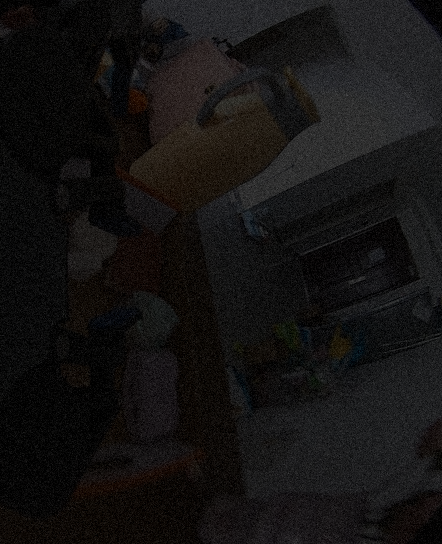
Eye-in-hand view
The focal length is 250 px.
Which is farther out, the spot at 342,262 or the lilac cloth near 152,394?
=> the spot at 342,262
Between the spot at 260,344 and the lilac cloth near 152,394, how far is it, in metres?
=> 1.79 metres
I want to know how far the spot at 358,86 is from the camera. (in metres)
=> 1.95 metres
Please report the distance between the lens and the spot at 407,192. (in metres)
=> 2.75 metres
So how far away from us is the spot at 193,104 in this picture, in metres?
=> 0.40 metres
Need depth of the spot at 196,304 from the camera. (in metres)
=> 0.43 metres
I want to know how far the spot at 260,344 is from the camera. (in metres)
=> 1.89 metres
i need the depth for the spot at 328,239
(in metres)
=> 4.06 metres
